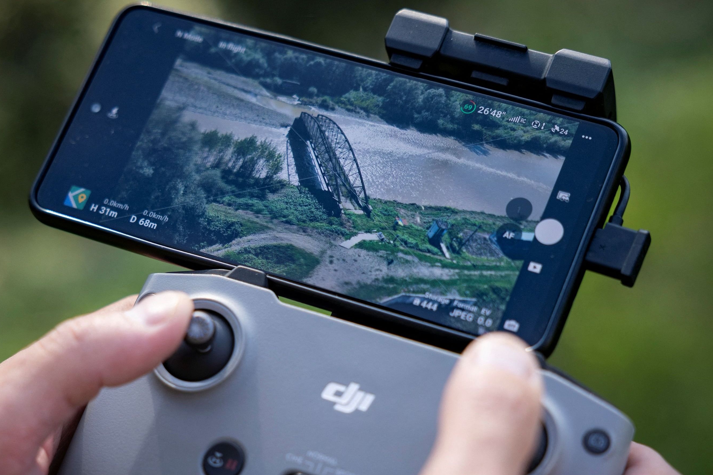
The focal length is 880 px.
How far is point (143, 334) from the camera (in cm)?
22.8
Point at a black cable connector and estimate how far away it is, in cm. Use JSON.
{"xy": [618, 245], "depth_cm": 25.6}
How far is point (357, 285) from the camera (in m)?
0.26
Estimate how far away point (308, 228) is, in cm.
26.9
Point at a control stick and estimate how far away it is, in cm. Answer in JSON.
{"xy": [202, 348], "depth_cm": 24.1}
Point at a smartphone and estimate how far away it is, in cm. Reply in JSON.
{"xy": [331, 179], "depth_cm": 27.2}
